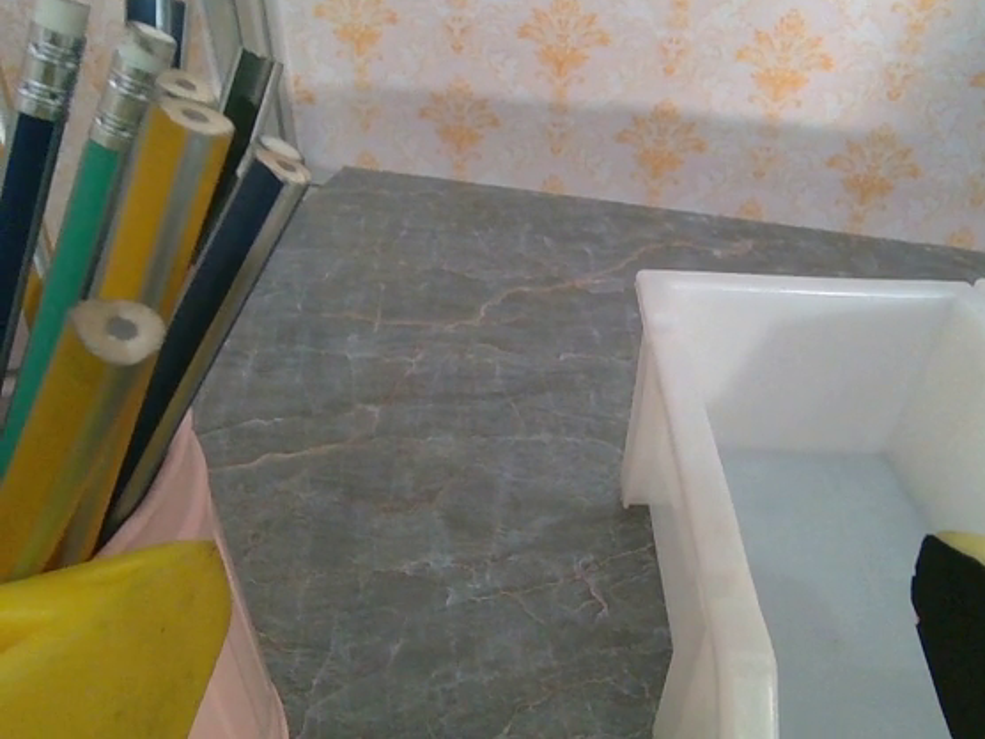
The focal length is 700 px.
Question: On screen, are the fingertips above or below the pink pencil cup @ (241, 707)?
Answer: above

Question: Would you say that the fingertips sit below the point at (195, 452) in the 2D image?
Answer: yes

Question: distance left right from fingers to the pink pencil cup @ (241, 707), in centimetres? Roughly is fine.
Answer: left: 7

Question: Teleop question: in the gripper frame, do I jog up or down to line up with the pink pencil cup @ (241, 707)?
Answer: down

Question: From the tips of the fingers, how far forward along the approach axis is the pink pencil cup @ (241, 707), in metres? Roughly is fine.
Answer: 0.02

